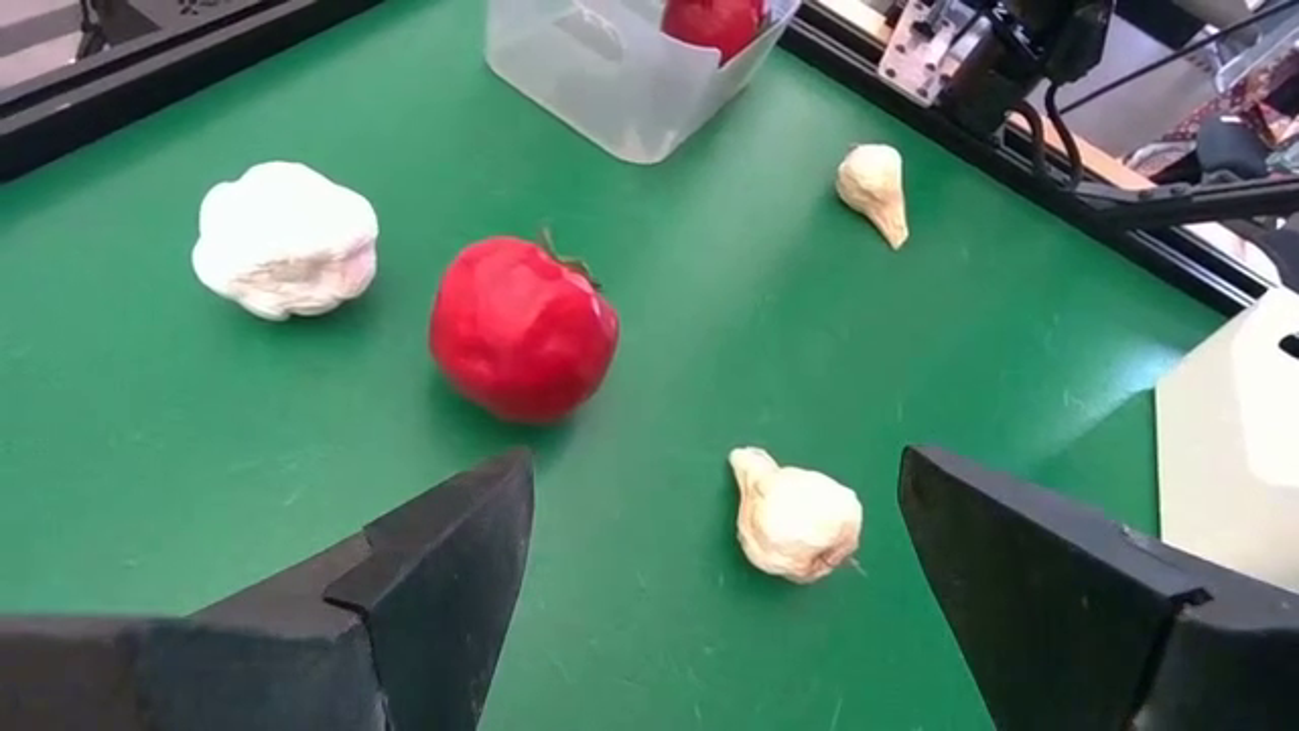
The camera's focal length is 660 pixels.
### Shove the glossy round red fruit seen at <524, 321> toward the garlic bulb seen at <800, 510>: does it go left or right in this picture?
right

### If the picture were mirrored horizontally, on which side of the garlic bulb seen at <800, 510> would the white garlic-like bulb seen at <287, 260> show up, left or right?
right

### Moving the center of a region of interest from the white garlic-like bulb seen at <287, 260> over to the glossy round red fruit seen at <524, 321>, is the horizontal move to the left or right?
right

